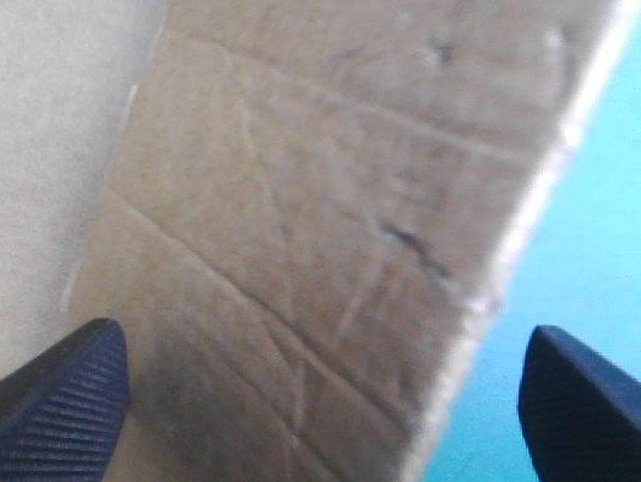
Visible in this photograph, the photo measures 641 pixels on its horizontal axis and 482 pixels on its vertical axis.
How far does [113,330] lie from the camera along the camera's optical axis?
115mm

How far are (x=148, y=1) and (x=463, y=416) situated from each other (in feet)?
0.50

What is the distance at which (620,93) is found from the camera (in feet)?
0.54

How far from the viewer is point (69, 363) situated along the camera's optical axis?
99 mm

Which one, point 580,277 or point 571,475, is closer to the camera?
point 571,475

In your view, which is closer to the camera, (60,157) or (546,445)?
(546,445)

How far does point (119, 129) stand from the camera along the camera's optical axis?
164 millimetres

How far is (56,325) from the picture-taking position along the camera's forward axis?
0.589 feet

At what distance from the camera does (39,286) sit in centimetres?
17.6

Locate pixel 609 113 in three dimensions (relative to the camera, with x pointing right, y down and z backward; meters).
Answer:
(0.080, -0.035, -0.167)

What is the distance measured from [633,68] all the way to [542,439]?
106 millimetres

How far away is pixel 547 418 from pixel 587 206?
83 millimetres

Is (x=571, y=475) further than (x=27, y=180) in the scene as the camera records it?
No

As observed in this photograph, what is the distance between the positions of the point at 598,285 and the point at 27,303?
167mm

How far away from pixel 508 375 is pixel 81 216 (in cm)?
13.5

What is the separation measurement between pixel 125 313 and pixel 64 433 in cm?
4.3

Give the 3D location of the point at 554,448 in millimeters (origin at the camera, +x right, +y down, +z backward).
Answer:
(41, 36, -110)

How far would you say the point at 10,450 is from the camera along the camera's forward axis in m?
0.08

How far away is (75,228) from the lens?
17.1cm

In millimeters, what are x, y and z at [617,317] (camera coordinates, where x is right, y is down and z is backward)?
(89, 23, -185)

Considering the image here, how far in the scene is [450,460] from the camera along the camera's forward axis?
0.20 m
